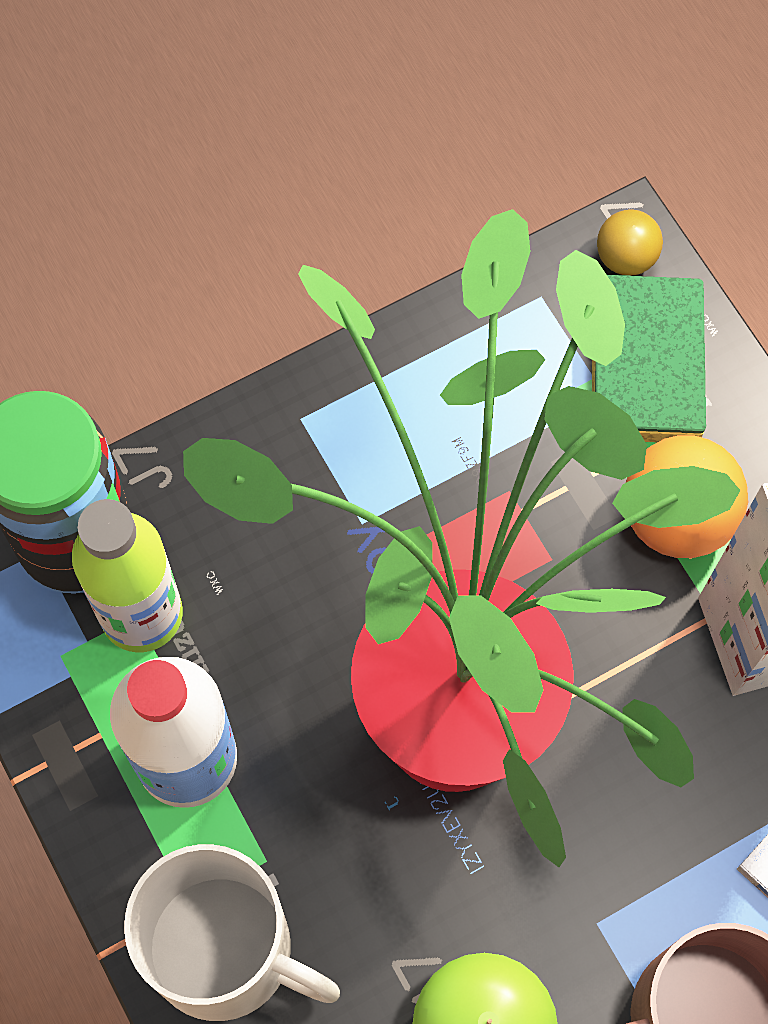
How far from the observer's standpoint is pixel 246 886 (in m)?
1.078

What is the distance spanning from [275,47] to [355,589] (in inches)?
50.07

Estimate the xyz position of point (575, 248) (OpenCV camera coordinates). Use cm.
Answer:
(12.8, -17.6, 122.7)

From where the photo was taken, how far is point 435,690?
1010mm

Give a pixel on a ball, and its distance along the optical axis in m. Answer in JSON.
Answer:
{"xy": [629, 242], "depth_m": 1.183}

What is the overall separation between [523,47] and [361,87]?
0.206 m

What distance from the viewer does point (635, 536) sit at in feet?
3.798

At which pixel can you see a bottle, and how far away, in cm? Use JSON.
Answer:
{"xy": [126, 577], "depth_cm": 101.2}

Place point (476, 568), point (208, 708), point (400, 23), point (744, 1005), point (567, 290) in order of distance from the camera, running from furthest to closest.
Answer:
point (400, 23) > point (744, 1005) > point (208, 708) > point (476, 568) > point (567, 290)

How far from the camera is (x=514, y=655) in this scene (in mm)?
815

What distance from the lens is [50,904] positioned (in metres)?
1.897

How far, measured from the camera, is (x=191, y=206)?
7.137ft

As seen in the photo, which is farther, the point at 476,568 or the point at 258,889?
the point at 258,889

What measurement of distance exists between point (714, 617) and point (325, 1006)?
327 mm

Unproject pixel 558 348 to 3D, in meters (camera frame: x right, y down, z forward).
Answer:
(0.114, -0.107, 1.202)

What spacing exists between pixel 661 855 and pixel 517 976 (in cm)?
13.5

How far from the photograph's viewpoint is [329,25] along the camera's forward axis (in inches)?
89.06

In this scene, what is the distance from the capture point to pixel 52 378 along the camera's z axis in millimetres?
2099
